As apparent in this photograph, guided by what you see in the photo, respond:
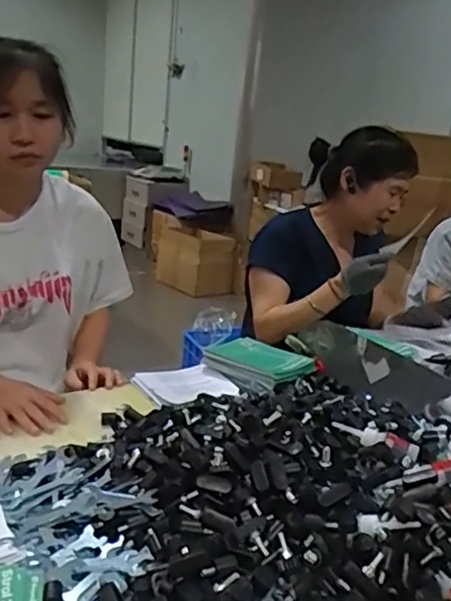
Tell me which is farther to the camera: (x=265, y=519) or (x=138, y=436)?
(x=138, y=436)

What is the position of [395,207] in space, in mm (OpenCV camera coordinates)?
(390, -214, 1377)

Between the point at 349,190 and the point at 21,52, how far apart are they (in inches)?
29.86

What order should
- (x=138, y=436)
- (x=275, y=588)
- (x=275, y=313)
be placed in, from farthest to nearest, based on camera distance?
(x=275, y=313)
(x=138, y=436)
(x=275, y=588)

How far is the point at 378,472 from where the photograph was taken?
72.0 cm

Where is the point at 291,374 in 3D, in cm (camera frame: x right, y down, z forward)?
(12.0, 13.6, 110.1)

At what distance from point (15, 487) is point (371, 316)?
3.403 ft

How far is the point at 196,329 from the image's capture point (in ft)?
7.967

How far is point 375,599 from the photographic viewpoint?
55.3 cm

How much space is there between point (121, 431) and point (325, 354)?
0.462 metres

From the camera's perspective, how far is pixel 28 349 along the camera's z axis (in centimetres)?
121.0

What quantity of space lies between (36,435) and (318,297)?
0.682 meters

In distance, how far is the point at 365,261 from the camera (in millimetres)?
1269

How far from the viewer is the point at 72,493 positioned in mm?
722

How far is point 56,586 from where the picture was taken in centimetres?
56.4

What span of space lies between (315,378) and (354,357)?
91mm

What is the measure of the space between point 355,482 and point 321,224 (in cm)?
83.8

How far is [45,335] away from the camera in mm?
1215

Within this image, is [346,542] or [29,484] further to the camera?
[29,484]

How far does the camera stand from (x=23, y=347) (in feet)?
3.935

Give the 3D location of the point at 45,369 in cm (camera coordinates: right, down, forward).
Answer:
(-37.1, 14.3, 125.7)

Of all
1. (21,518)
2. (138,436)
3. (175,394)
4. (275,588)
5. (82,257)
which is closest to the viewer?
(275,588)
